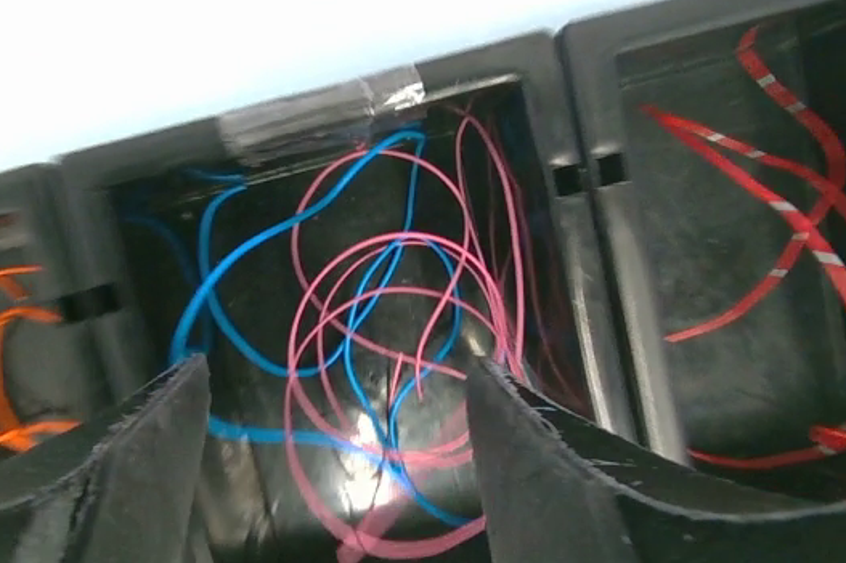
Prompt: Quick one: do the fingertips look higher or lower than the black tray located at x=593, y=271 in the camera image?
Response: The fingertips are lower in the camera image.

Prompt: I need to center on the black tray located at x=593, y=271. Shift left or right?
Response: Hmm, right.

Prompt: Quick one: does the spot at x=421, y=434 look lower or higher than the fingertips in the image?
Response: In the image, the spot at x=421, y=434 appears lower than the fingertips.

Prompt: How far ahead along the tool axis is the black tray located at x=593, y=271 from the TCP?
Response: Close to 0.016 m.

